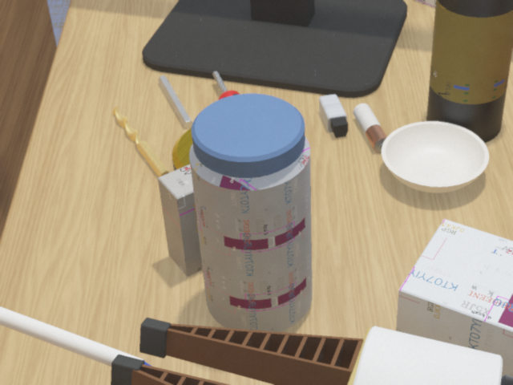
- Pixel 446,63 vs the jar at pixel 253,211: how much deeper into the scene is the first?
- It's 17.9 centimetres farther away.
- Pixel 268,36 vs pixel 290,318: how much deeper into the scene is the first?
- It's 27.0 centimetres farther away.
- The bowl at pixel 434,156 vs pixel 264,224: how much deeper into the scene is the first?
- It's 19.5 centimetres farther away.
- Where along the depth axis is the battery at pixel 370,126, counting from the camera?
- Depth: 76.6 centimetres.
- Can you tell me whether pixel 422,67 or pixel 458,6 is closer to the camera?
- The closer one is pixel 458,6.
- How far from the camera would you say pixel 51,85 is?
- 85.8 centimetres from the camera.
